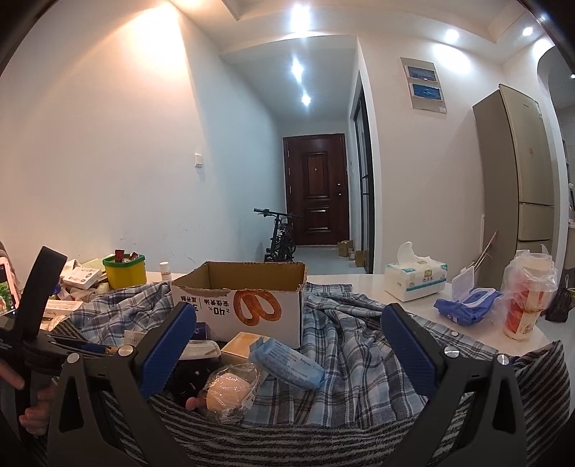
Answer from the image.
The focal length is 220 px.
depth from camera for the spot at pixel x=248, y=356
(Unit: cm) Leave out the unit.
21
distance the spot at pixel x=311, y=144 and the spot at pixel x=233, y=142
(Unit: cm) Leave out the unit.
242
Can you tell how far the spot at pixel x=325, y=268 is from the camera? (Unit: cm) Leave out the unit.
298
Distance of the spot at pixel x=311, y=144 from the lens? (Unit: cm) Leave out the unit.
396
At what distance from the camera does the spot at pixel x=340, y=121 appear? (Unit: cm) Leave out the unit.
372
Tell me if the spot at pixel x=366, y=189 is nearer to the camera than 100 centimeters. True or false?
false
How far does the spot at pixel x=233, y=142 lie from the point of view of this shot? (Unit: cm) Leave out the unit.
194
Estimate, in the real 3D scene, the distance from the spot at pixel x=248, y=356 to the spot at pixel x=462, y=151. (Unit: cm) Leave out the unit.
190
